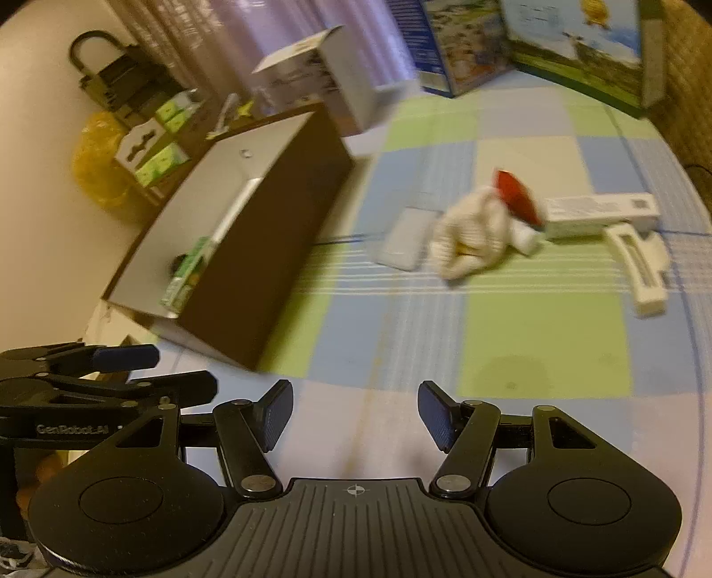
> Give me the range from the camera to the point at (325, 86).
[A] 255 millimeters
[B] 738 millimeters
[C] 434 millimeters
C
> is the yellow bag seen at (98, 160) more distant from the lens than the point at (498, 179)
[A] No
[B] Yes
B
> Estimate the distance from the camera to the point at (171, 364).
[A] 411 millimeters
[B] 611 millimeters
[C] 910 millimeters
[D] 276 millimeters
A
